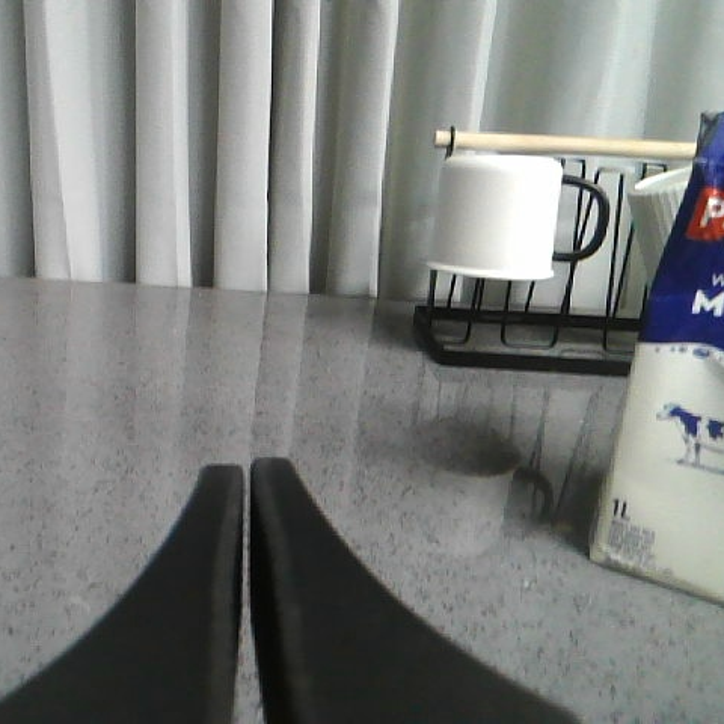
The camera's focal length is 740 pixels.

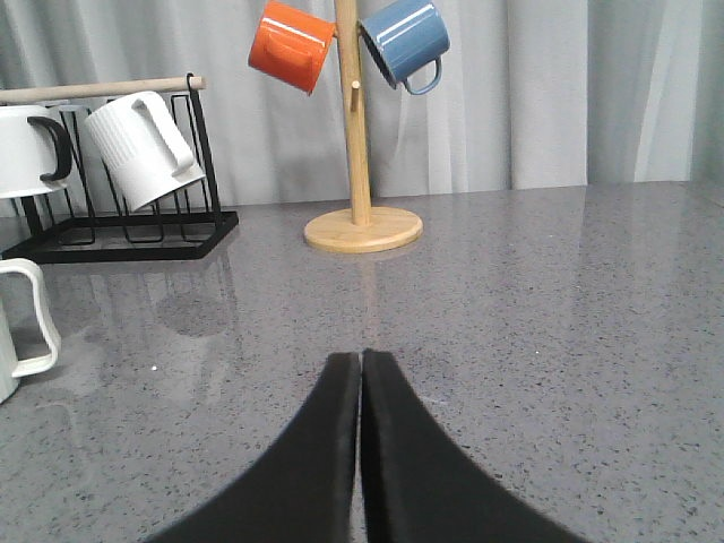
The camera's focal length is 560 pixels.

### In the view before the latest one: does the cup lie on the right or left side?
right

